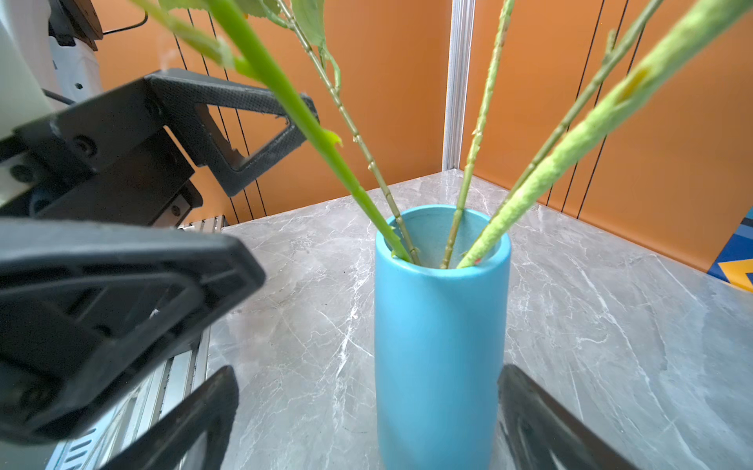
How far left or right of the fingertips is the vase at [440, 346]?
Right 3.7 cm.
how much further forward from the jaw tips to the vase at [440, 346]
2.9 cm.
